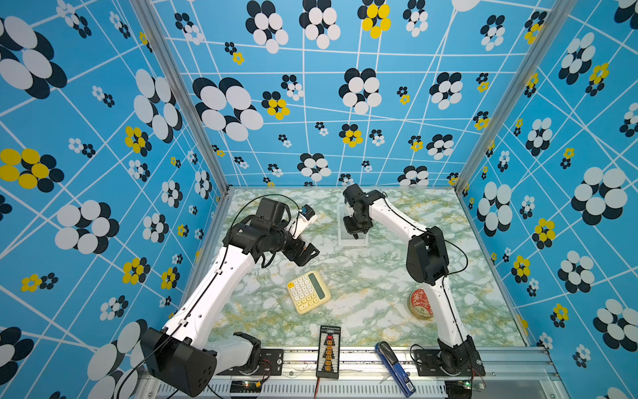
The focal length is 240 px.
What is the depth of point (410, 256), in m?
0.618
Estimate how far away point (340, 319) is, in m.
0.835
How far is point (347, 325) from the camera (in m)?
0.823
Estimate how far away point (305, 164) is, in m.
1.170
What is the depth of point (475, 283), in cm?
90.9
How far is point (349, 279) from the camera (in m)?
0.925
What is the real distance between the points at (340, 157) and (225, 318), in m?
0.800
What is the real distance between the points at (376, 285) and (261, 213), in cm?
55.3
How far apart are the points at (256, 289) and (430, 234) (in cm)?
64.3
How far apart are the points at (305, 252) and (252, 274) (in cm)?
38.8
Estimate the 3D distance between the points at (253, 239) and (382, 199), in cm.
40.6
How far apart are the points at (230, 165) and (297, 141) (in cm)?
35.0
